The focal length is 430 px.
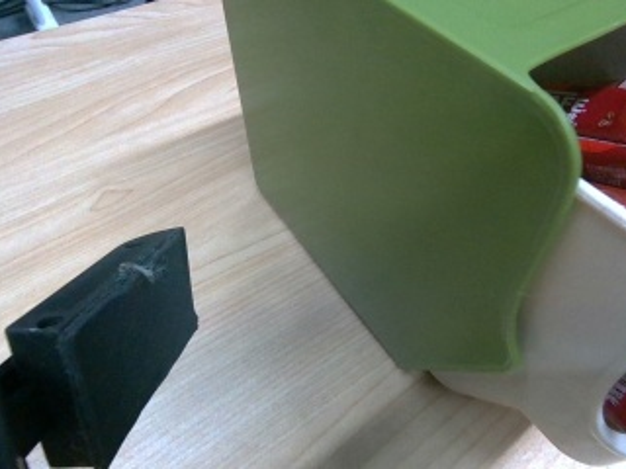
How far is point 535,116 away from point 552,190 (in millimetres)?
13

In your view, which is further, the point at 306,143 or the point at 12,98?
the point at 12,98

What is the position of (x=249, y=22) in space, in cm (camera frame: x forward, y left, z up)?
(14.3, 2.1, 7.0)

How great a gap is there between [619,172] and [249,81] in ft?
0.446

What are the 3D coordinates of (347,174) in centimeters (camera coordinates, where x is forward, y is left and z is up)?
(12.9, -1.1, 1.8)

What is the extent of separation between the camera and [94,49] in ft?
1.021

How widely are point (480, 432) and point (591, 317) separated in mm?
99

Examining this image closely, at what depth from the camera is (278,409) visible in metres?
0.160

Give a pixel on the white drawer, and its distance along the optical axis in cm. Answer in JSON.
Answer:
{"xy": [599, 323], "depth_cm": 7.1}

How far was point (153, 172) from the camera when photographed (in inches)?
9.29

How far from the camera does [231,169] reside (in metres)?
0.236

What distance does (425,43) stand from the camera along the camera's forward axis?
77 mm

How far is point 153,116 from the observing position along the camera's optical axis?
0.266 m

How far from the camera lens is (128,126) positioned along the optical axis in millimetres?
260

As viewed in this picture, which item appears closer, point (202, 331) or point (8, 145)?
point (202, 331)

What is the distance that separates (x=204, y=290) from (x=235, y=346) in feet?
0.102

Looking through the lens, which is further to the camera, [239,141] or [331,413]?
[239,141]

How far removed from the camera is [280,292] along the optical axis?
18.9 centimetres

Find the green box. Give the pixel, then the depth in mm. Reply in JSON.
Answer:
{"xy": [386, 176], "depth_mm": 109}
